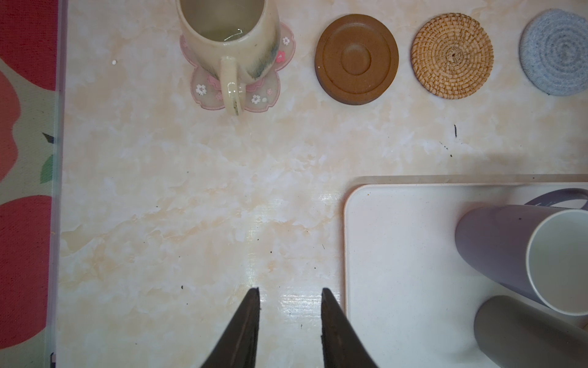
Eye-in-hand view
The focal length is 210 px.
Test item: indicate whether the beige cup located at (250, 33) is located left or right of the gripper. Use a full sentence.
From the hand's current position, the beige cup located at (250, 33) is to the left.

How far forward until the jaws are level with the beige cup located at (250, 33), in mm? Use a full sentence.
Projected onto the approach axis, the distance from the fingertips to the beige cup located at (250, 33) comes to 162 mm.

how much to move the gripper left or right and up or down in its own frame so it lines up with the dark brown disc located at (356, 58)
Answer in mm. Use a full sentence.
To line the gripper up with the dark brown disc located at (356, 58) in its own frame, it should move 93 mm to the right and 101 mm up.

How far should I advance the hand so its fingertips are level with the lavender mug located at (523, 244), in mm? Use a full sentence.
Along the gripper's pointing direction, the lavender mug located at (523, 244) lies ahead of the fingertips by 77 mm.

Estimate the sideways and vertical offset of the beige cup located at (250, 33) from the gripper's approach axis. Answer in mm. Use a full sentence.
In the gripper's frame, pointing the fingers straight at the beige cup located at (250, 33) calls for a shift of 33 mm to the left and 115 mm up.

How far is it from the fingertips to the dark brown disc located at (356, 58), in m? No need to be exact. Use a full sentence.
The dark brown disc located at (356, 58) lies roughly 0.29 m from the fingertips.

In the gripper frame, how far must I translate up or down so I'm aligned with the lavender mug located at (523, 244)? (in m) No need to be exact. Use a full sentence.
The up/down offset of the lavender mug located at (523, 244) from the tool axis, in the gripper's frame, is 0.04 m down.

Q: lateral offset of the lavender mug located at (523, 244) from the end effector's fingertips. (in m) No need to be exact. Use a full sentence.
Centering the tool tip on the lavender mug located at (523, 244) calls for a sideways translation of 0.21 m to the right.

